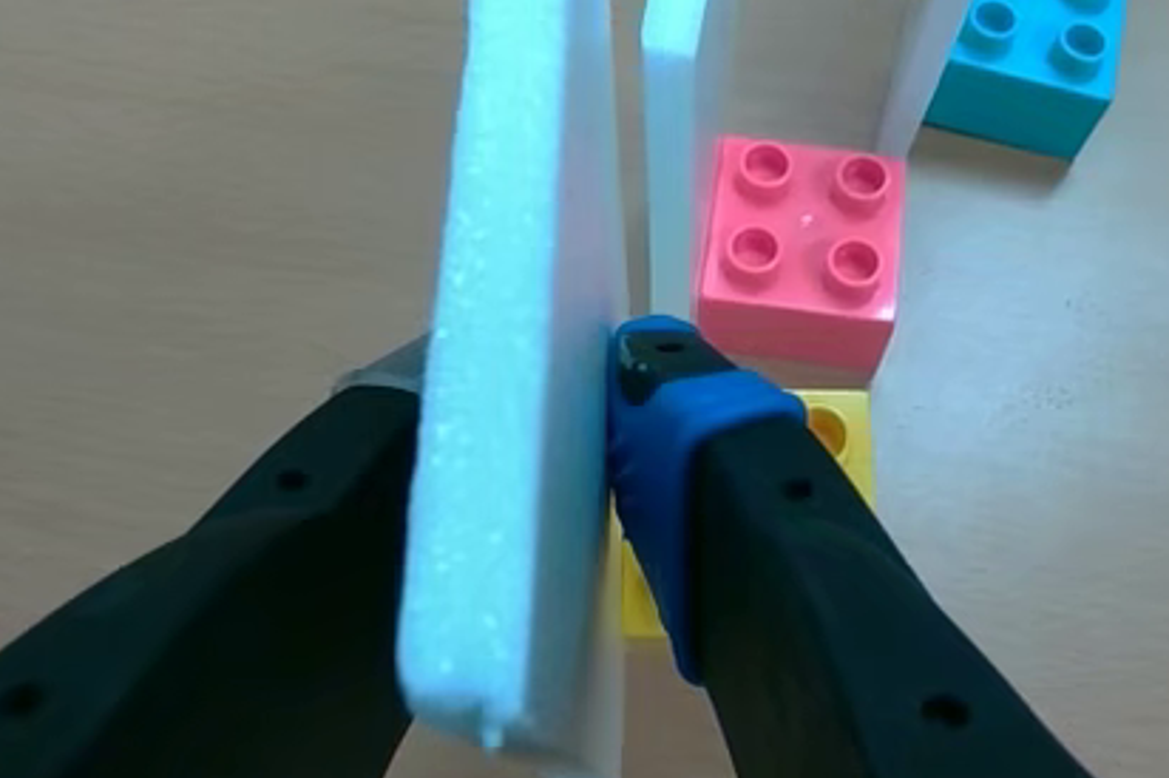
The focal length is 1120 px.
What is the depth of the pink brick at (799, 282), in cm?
19.5
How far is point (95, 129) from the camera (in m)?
0.218
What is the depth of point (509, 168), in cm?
7.6
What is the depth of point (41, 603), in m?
0.180
